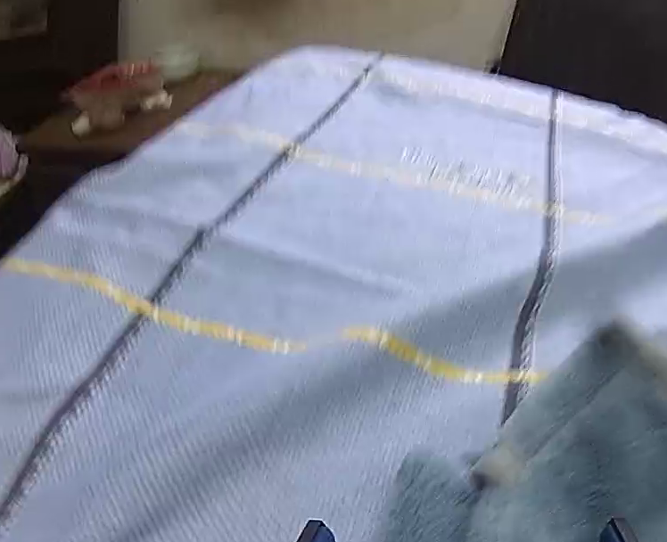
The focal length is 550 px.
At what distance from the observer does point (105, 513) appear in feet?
0.482

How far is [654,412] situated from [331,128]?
0.967 feet

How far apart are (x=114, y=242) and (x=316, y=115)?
0.589ft

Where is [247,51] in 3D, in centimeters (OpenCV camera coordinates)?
(-23.2, -54.0, 126.8)

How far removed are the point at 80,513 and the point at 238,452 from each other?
0.056 meters

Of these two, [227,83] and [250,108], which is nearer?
[250,108]

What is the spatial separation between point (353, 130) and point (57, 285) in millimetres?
213

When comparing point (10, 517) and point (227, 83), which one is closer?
point (10, 517)

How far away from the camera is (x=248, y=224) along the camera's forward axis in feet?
0.870

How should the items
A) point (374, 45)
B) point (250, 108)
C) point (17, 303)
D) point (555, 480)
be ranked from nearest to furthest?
point (555, 480), point (17, 303), point (250, 108), point (374, 45)

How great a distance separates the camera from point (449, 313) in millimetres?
210

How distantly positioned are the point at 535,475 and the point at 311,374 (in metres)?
0.095

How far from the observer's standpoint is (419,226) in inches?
10.68

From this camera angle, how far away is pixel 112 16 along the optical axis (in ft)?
4.087

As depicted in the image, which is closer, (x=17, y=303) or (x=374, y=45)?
(x=17, y=303)

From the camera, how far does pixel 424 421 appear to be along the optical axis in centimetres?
17.4

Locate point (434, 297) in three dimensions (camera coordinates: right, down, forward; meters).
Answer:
(0.040, 0.010, 0.218)

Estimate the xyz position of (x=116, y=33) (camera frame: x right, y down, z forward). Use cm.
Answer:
(-59.7, -64.0, 128.0)

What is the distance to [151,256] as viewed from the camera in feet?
0.795

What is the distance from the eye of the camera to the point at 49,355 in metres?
0.194

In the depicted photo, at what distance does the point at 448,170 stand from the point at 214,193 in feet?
0.447

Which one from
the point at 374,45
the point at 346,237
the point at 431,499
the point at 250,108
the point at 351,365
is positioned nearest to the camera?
the point at 431,499

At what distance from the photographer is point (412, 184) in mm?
307
